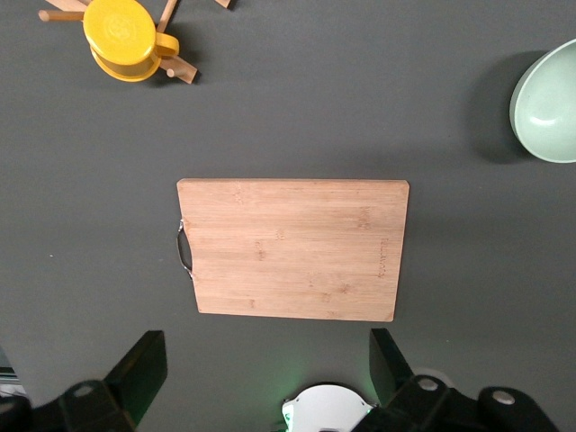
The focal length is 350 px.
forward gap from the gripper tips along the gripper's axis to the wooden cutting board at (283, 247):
0.37 m
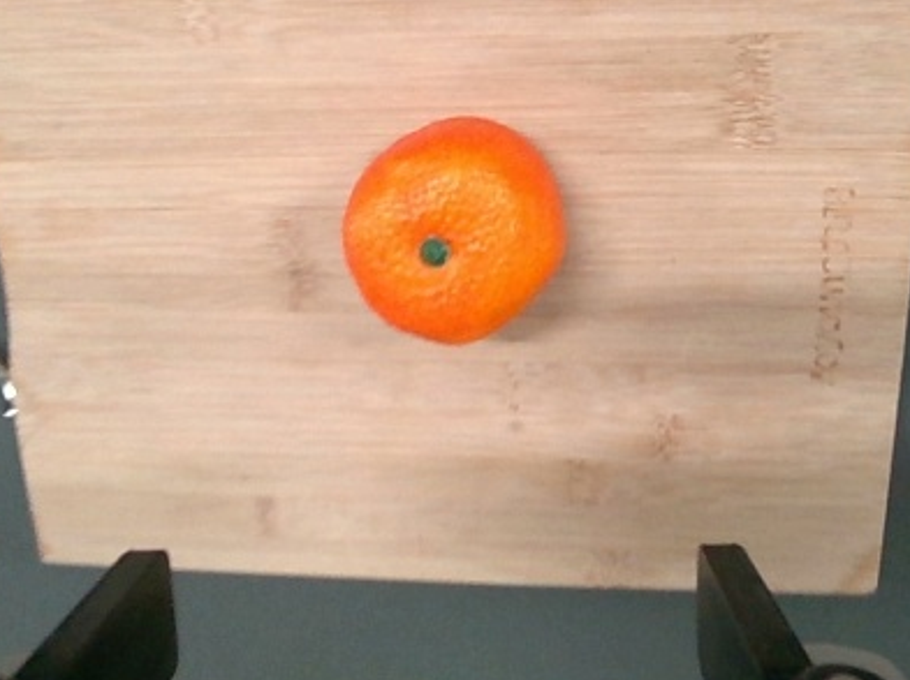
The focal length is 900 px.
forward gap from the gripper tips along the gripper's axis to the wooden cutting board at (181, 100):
0.15 m
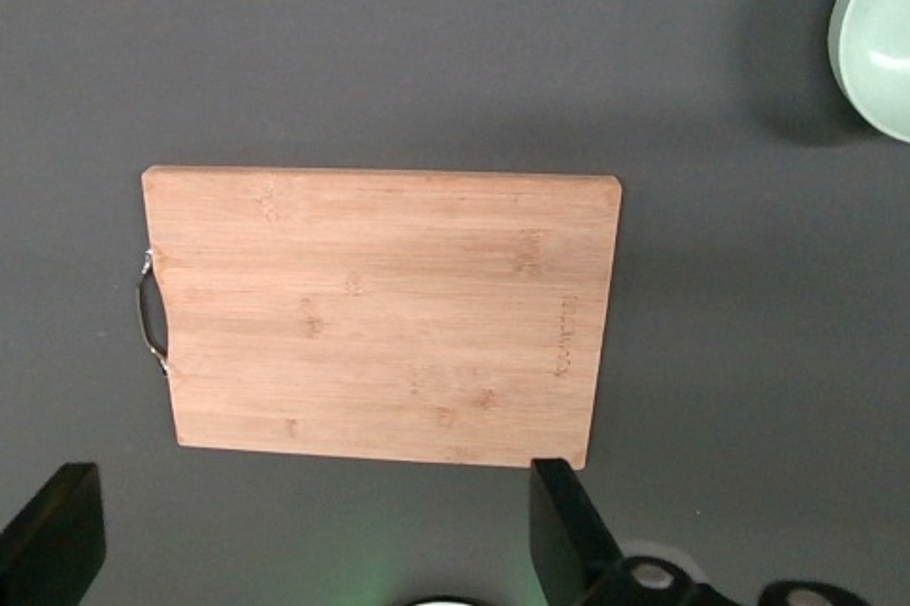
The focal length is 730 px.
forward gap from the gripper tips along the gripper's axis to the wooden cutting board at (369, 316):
0.37 m
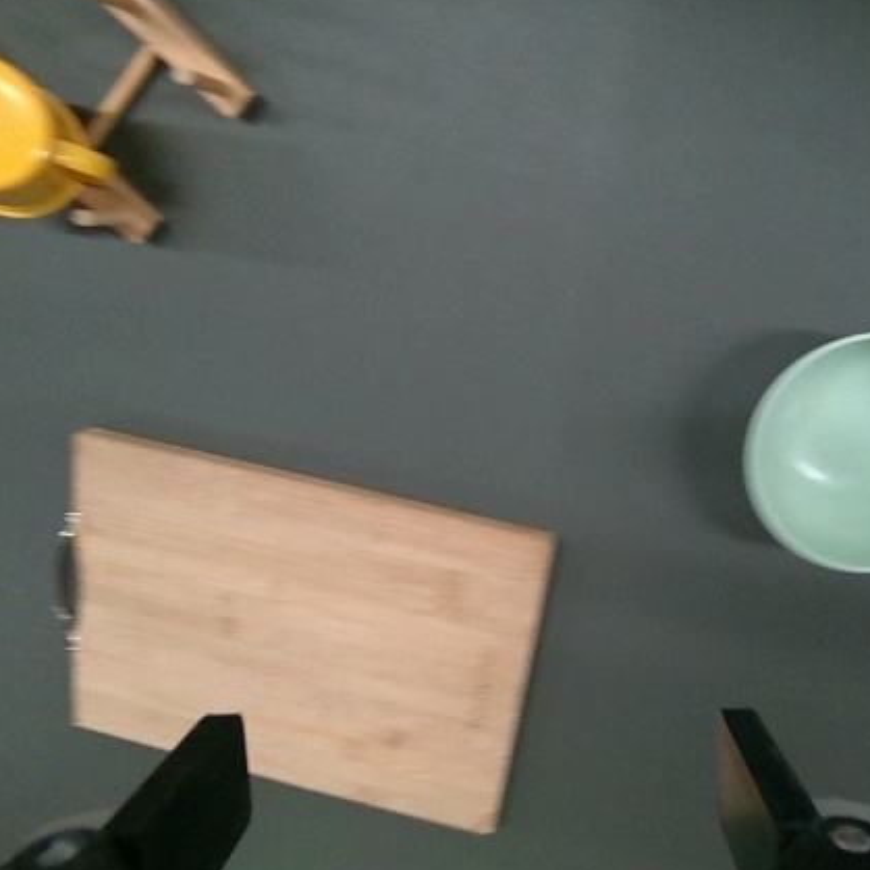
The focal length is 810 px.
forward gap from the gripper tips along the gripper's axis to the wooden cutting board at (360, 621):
0.38 m
